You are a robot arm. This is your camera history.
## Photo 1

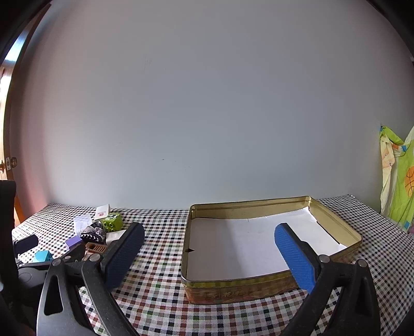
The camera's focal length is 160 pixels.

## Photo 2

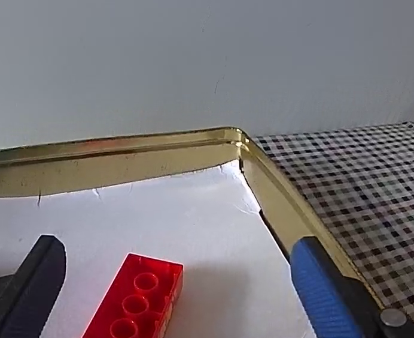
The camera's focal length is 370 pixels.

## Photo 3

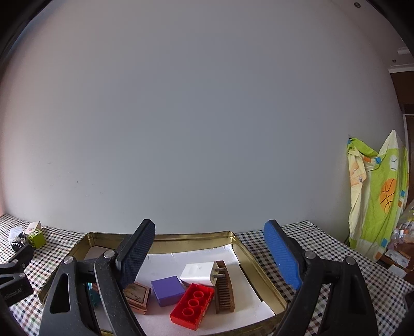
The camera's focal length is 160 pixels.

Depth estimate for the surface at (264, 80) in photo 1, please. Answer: The depth is 32.4 centimeters.
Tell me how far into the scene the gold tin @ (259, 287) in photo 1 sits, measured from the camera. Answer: Its depth is about 14.4 centimeters.
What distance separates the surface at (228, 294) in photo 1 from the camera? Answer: The depth is 14.6 centimeters.
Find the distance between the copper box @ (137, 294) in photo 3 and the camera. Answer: It's roughly 14.1 centimeters from the lens.
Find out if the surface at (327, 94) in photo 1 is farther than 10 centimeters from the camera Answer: yes
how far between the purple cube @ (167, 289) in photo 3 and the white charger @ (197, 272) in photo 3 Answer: ~4.9 centimeters
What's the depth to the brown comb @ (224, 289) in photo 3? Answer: About 17.6 centimeters from the camera.
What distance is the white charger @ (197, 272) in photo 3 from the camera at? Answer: That's 19.0 centimeters.
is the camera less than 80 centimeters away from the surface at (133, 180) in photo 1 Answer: yes
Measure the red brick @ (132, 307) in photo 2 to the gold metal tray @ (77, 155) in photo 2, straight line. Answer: Approximately 13.1 centimeters.
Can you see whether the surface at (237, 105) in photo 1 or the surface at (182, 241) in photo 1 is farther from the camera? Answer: The surface at (237, 105) in photo 1 is more distant.
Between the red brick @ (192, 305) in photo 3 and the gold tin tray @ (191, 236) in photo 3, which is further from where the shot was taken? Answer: The gold tin tray is more distant.
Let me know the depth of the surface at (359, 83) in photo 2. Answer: Approximately 38.9 centimeters.
